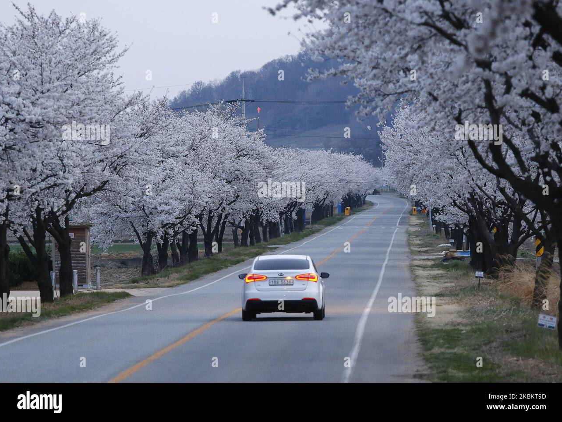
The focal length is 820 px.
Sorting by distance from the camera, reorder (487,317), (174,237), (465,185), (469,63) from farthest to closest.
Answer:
(174,237) > (465,185) > (487,317) > (469,63)

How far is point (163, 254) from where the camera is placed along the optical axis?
47599 mm

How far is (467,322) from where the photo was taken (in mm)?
17919

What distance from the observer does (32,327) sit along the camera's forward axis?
19.2m

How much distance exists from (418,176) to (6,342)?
22.8m

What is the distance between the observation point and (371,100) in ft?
40.5

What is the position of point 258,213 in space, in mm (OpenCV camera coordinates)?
(-2016, 213, 71814)

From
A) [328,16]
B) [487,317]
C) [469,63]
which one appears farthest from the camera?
[487,317]

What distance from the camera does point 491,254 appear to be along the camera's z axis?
31540 millimetres

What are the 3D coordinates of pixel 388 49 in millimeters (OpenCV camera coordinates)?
(1360, -2034, 10280)

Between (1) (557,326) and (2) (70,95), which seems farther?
(2) (70,95)

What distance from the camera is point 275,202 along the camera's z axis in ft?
232

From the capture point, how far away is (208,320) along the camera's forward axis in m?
19.5

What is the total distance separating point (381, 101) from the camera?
1196 centimetres

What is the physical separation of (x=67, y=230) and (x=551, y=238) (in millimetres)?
16778

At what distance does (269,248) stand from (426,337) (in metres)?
46.6

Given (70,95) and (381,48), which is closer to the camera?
(381,48)

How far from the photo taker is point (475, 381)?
10.6m

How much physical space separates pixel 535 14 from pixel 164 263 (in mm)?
40756

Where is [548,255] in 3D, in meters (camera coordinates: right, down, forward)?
(6.56, 1.10, 19.98)

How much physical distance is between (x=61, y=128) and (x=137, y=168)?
28.8ft

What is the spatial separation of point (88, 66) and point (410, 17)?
65.2 feet

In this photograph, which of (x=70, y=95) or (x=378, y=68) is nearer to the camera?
(x=378, y=68)
